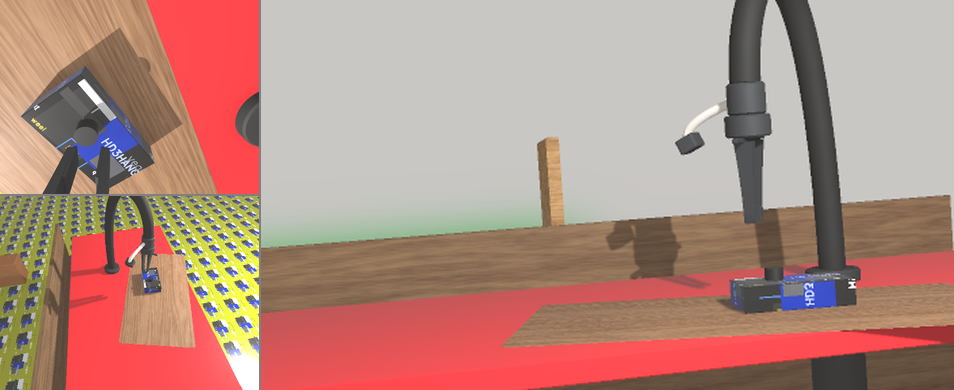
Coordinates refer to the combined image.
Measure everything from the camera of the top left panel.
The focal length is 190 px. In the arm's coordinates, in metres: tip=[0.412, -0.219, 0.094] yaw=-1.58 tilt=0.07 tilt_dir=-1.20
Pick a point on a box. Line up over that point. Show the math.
Box: pixel (98, 107)
Spot straight below the gripper: (98, 105)
Error right in the picture: about -0.001 m
Error up in the picture: about -0.003 m
Picture right, in the arm's axes = (cos(yaw), sin(yaw)) = (cos(-1.58), sin(-1.58)) = (-0.009, -1.000)
Picture up, in the arm's axes = (-sin(yaw), cos(yaw)) = (1.000, -0.009)
Move = error right * picture right + error up * picture up = -0.001 * (-0.009, -1.000) + (-0.003) * (1.000, -0.009) = (-0.003, 0.001) m
Target = tip + move = (0.412, -0.219) + (-0.003, 0.001) = (0.409, -0.218) m
Length of the move = sqrt((-0.003)^2 + 0.001^2) = 0.003 m
Lined up to begin with (within 0.02 m)? 0.003 < 0.02, so yes
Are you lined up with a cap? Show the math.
Cap: pixel (86, 132)
Spot straight below the gripper: (98, 105)
Error right in the picture: about -0.013 m
Error up in the picture: about -0.025 m
Picture right, in the arm's axes = (cos(yaw), sin(yaw)) = (cos(-1.58), sin(-1.58)) = (-0.009, -1.000)
Picture up, in the arm's axes = (-sin(yaw), cos(yaw)) = (1.000, -0.009)
Move = error right * picture right + error up * picture up = -0.013 * (-0.009, -1.000) + (-0.025) * (1.000, -0.009) = (-0.025, 0.013) m
Target = tip + move = (0.412, -0.219) + (-0.025, 0.013) = (0.387, -0.206) m
Length of the move = sqrt((-0.025)^2 + 0.013^2) = 0.028 m
Lined up (within 0.02 m)? 0.028 >= 0.02, so no
